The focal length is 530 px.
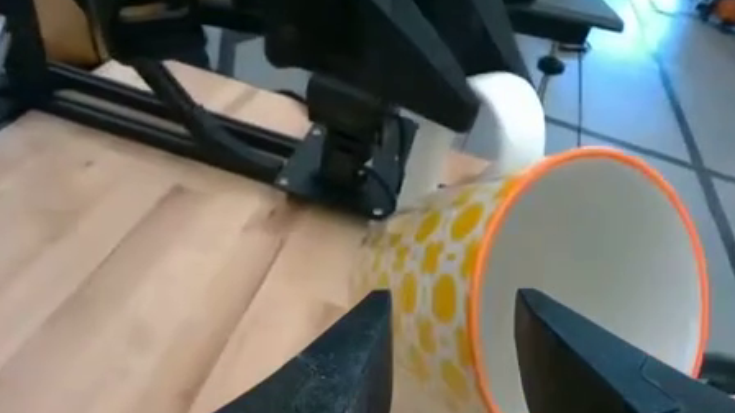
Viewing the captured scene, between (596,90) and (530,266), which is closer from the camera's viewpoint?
(530,266)

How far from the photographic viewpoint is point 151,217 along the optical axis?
545 mm

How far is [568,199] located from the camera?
0.533 ft

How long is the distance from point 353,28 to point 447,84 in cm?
3.9

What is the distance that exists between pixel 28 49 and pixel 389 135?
15.51 inches

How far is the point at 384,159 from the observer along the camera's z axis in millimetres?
602

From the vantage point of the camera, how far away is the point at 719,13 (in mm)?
3734

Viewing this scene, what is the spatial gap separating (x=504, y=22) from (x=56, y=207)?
50.6 cm

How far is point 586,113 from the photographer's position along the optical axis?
2350 millimetres

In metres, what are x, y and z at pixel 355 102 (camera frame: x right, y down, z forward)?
(-0.010, -0.099, 0.512)

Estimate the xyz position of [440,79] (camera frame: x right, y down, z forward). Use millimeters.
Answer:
(21, -36, 151)

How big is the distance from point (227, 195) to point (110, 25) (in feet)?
1.428

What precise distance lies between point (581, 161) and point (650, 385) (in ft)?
0.301

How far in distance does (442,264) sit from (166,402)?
34.7 centimetres

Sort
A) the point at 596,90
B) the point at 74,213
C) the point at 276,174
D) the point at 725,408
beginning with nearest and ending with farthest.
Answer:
the point at 725,408, the point at 74,213, the point at 276,174, the point at 596,90

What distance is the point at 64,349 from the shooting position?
42.5cm

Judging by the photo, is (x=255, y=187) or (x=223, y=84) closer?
(x=255, y=187)

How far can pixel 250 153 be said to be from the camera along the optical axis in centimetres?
61.1

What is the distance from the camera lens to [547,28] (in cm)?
92.4

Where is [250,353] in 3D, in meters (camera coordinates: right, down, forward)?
(-0.097, 0.123, 0.450)

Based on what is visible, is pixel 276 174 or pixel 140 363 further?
pixel 276 174

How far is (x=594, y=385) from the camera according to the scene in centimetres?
6.8

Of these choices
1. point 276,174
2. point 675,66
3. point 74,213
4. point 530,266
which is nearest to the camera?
point 530,266
